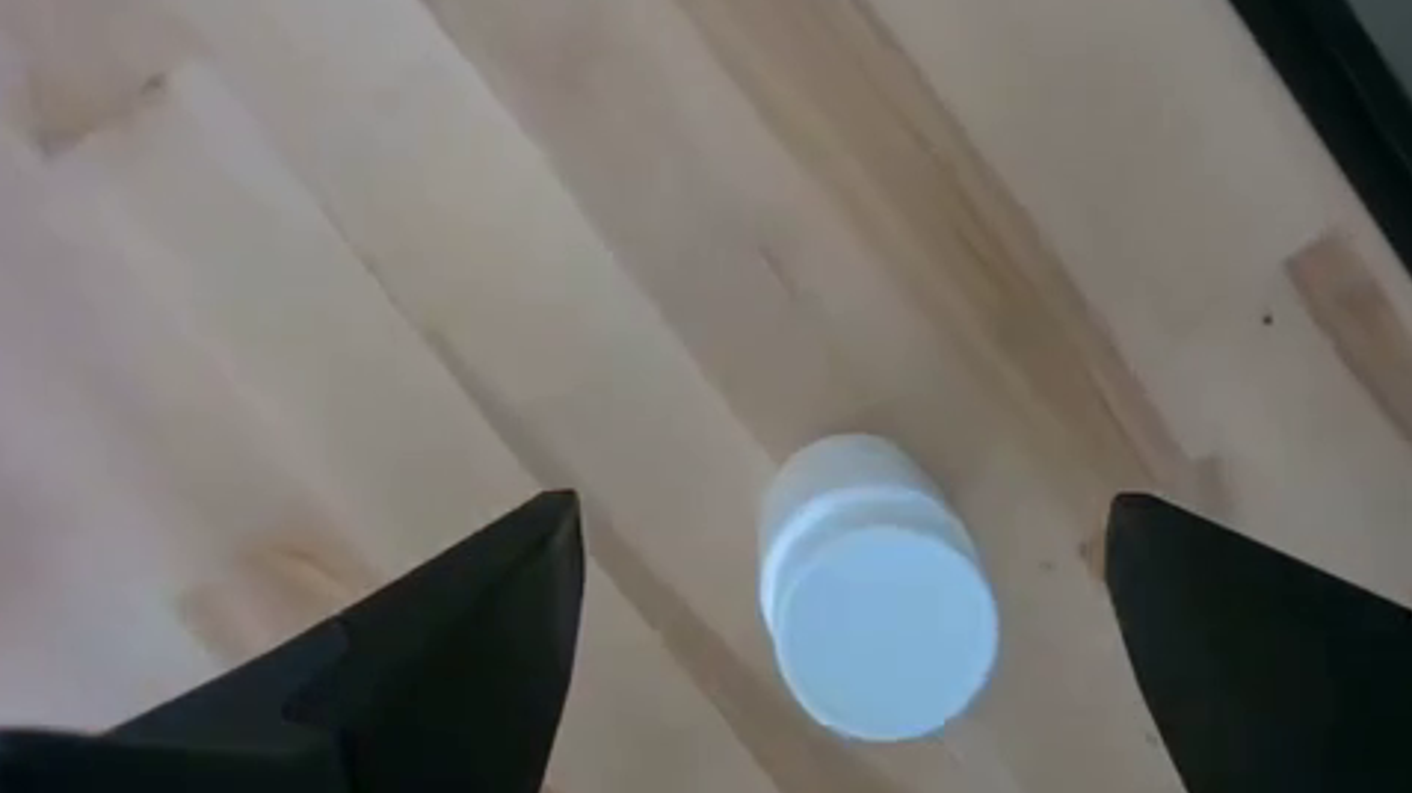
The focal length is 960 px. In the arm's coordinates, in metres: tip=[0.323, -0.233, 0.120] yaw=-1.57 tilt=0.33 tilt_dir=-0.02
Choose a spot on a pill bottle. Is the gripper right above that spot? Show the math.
Pill bottle: at (877, 587)
Spot straight below the gripper: (801, 431)
Gap right in the picture ≈ 0.008 m
Gap up in the picture ≈ -0.017 m
Picture right, in the arm's axes = (cos(yaw), sin(yaw)) = (cos(-1.57), sin(-1.57)) = (0.001, -1.000)
Picture up, in the arm's axes = (-sin(yaw), cos(yaw)) = (1.000, 0.001)
Move = gap right × picture right + gap up × picture up = 0.008 × (0.001, -1.000) + (-0.017) × (1.000, 0.001) = (-0.017, -0.008) m
New position = tip + move = (0.323, -0.233) + (-0.017, -0.008) = (0.306, -0.241) m
Length of the move = √((-0.017)² + (-0.008)²) = 0.019 m
Lined up (within 0.02 m)? 0.019 < 0.02, so yes
